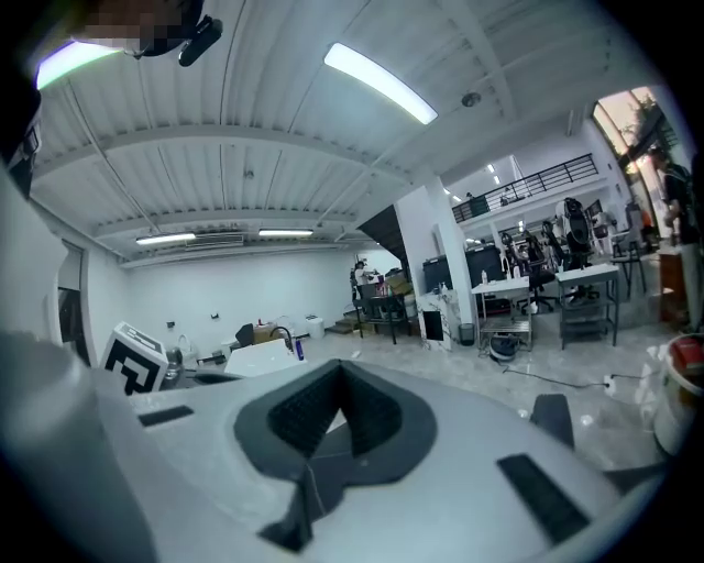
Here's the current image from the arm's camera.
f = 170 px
Is pixel <374, 164> nearer than 400 cm to the camera or not? True or false?
true
Of pixel <240, 268> and pixel <253, 223>, which is a longer way from the camera?
pixel <240, 268>
At what distance from the camera does pixel <402, 136> appear?
159 cm
Who is nearer to the camera, pixel <215, 326> or pixel <268, 241>?
pixel <215, 326>
What is the Euclidean distance between pixel <268, 241> and pixel <402, 136>?
373 cm
